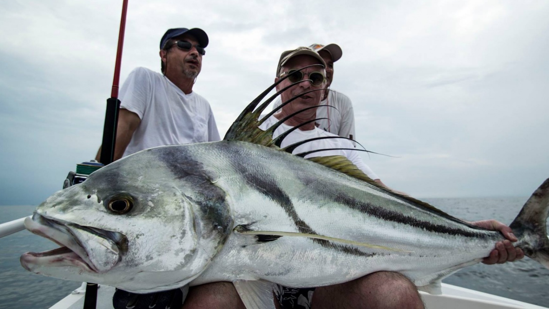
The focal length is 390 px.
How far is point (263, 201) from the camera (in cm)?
90.1
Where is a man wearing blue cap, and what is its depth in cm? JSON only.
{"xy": [166, 98], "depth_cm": 152.7}
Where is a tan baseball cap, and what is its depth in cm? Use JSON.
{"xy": [297, 53], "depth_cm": 155.6}
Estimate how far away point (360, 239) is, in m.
0.981
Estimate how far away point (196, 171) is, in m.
0.882
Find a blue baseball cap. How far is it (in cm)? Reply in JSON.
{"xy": [185, 30], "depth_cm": 168.7}
